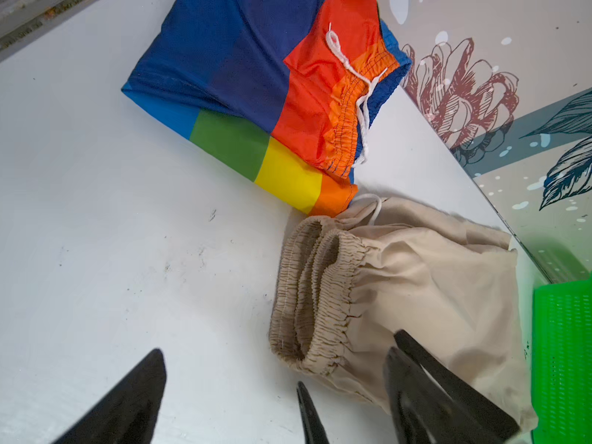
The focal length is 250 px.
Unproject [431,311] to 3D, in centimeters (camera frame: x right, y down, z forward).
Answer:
(15.3, 9.5, 30.4)

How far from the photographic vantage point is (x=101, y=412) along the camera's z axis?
0.062 m

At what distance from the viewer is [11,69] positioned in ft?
0.540

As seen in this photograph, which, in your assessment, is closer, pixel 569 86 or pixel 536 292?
pixel 569 86

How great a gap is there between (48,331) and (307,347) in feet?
0.653

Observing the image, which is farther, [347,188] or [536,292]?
[536,292]

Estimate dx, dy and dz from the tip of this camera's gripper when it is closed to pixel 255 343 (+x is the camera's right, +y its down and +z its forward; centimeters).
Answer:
(-3.0, 6.1, 14.6)

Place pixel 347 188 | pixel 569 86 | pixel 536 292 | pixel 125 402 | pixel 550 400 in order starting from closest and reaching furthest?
pixel 125 402 < pixel 347 188 < pixel 569 86 < pixel 550 400 < pixel 536 292

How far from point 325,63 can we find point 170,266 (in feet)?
0.870

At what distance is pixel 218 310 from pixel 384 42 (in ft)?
1.122

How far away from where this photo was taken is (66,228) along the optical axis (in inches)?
6.75

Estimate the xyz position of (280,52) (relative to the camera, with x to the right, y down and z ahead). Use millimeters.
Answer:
(-18, -170, 264)

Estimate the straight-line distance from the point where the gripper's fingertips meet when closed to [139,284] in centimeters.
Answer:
15.4

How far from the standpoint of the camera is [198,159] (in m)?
0.234

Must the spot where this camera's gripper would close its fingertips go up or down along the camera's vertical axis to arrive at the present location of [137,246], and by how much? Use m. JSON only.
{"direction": "up", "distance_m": 0.030}

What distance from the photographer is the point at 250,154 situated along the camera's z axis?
0.235 metres

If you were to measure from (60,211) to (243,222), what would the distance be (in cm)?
14.6

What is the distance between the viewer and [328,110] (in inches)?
11.02

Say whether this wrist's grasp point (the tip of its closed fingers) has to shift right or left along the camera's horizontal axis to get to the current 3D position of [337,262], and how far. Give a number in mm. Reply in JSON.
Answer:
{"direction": "right", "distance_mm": 46}

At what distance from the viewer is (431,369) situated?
197 mm

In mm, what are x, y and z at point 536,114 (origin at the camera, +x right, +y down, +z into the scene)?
(398, -168, 451)

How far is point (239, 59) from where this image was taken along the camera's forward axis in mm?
237

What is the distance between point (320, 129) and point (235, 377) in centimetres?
24.0

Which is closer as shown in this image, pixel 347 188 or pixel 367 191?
pixel 347 188

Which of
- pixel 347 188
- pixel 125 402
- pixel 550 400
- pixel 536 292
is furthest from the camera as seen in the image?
pixel 536 292

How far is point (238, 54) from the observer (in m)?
0.237

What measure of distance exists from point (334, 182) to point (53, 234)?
25.2 cm
